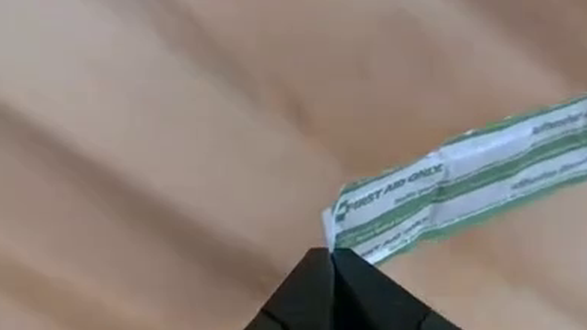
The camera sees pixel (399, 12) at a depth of 13.9 cm.
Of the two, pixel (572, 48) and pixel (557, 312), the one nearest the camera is pixel (572, 48).
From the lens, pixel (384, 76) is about 14.5 cm away.
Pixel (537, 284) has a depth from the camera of 16.9 cm.
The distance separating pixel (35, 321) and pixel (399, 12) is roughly 16.6 cm.
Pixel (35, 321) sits 17.9 cm from the camera.
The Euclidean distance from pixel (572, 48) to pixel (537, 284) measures 8.0 cm.
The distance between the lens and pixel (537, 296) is 17.0 cm.
